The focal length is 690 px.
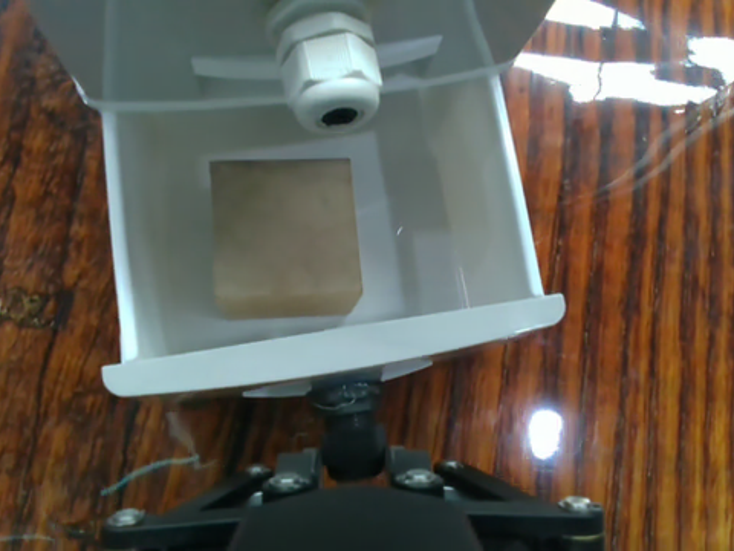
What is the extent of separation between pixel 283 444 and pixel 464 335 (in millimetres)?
147

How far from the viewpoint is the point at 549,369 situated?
1.174ft

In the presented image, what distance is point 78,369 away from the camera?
1.088ft

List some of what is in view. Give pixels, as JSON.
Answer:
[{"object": "tan block", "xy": [285, 238]}, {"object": "drawer", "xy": [147, 276]}]

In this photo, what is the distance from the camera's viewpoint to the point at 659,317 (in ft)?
1.214

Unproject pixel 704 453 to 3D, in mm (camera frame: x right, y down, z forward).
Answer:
(174, 92, 359)

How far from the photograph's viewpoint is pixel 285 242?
0.255 metres

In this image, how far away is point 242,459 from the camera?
332 mm

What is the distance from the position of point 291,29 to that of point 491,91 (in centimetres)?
10.9

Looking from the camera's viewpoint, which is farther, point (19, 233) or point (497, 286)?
point (19, 233)

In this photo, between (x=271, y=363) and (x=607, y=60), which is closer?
(x=271, y=363)

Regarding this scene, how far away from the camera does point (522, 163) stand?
1.239ft

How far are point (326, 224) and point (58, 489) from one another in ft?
0.606

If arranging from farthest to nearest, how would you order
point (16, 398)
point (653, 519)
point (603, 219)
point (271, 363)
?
1. point (603, 219)
2. point (653, 519)
3. point (16, 398)
4. point (271, 363)

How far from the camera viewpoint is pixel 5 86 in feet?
1.156

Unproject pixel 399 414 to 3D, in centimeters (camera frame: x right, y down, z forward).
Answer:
(1.6, 6.9, 34.5)

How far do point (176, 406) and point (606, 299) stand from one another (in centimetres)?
22.7

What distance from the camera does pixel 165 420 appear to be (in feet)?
1.088
